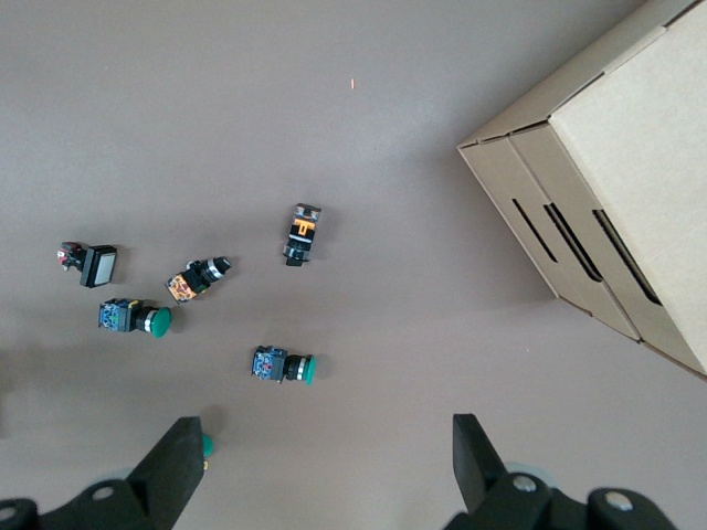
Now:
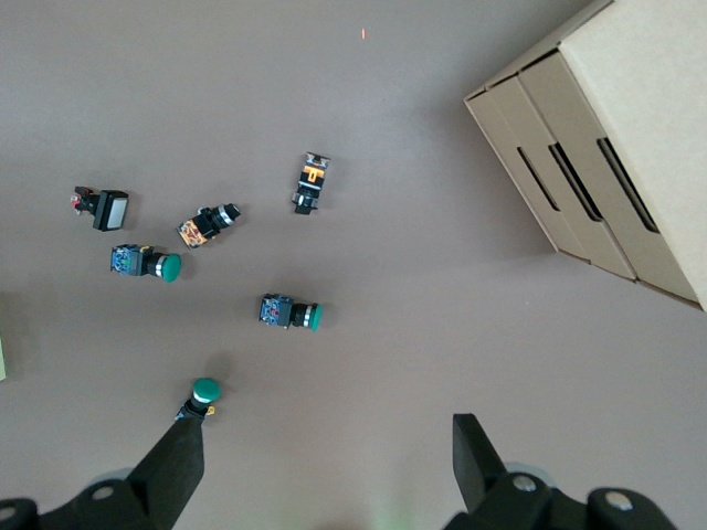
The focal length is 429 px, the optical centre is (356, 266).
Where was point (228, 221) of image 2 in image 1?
[217, 275]
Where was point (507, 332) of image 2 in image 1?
[508, 381]
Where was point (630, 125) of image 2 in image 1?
[627, 198]
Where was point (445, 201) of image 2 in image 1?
[440, 249]
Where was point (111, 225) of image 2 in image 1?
[98, 281]
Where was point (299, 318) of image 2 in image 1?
[293, 372]
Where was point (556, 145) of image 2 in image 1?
[551, 205]
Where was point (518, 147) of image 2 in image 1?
[513, 198]
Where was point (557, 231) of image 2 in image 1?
[556, 280]
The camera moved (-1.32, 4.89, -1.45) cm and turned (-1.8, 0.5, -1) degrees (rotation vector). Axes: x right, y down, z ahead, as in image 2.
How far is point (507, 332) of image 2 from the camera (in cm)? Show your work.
Match in image 1: (508, 381)
Lens distortion: small
Without the rotation = (508, 381) rotated by (1.8, -0.5, 1) degrees = (501, 369)
Shift in y = 369 - 332 = 37 px
Pixels from centre = 369 - 266 = 103 px
Depth = (focal length × move down - pixels from centre × move ahead) / shift = (429 × 4.89 - 103 × (-1.45)) / 37 = (2097.81 - (-149.35)) / 37 = 2247.16 / 37 = 60.7 cm
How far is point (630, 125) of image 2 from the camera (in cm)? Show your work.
Match in image 1: (627, 198)
Lens distortion: small
Without the rotation = (627, 198) rotated by (1.8, -0.5, 1) degrees = (624, 189)
Shift in y = 189 - 125 = 64 px
Pixels from centre = 189 - 266 = -77 px
Depth = (focal length × move down - pixels from centre × move ahead) / shift = (429 × 4.89 - (-77) × (-1.45)) / 64 = (2097.81 - 111.65) / 64 = 1986.16 / 64 = 31.0 cm
